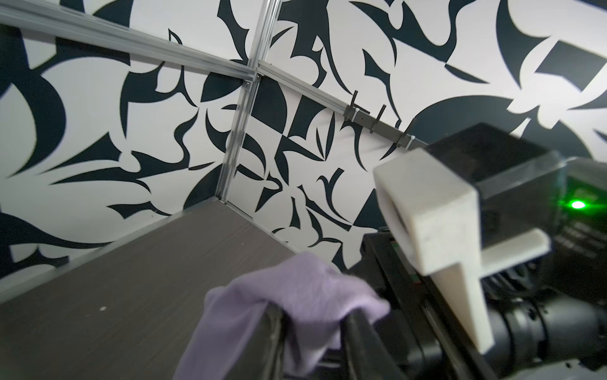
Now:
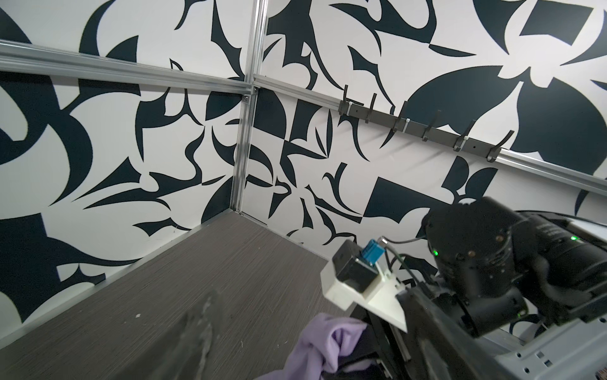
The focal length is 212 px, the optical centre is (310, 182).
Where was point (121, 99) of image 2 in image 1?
[106, 66]
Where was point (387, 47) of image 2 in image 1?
[402, 58]
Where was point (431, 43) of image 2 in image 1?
[447, 62]
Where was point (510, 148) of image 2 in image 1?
hidden
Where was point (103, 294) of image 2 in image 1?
[66, 279]
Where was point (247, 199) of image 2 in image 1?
[235, 189]
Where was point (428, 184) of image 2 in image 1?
hidden
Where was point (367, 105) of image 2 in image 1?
[374, 115]
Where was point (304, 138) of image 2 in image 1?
[304, 136]
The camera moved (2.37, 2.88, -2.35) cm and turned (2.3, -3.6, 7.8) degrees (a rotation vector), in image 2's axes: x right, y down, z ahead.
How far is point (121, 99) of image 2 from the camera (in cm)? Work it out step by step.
Match in image 1: (106, 66)
Lens distortion: small, but non-square pixels can throw off triangulation
Depth by eye ≈ 40.3 cm
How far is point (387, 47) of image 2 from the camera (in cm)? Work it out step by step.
Match in image 1: (402, 58)
Lens distortion: small, but non-square pixels can throw off triangulation
Depth by eye ≈ 54.9 cm
